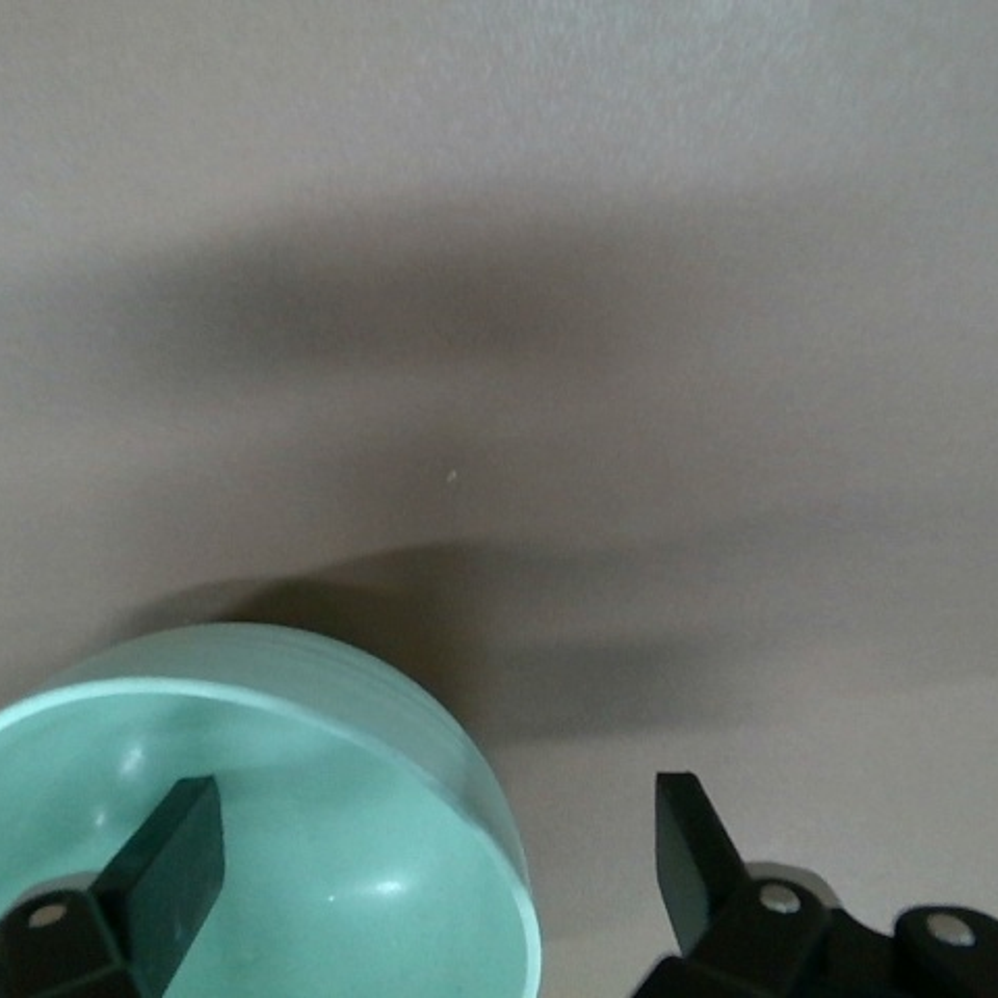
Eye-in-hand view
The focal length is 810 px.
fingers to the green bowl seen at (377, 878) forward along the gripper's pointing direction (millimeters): 50
